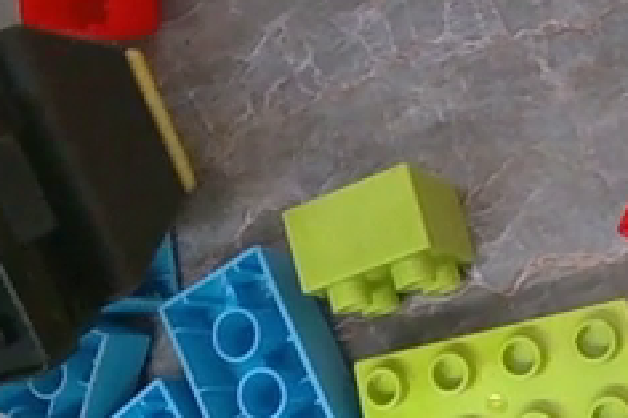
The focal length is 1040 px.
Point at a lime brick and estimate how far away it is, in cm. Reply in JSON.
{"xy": [379, 240], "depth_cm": 22.2}
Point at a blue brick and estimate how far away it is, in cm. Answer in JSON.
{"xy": [254, 342], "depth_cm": 25.5}
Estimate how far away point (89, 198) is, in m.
0.217
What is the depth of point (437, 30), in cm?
25.0
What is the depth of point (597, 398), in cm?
21.1
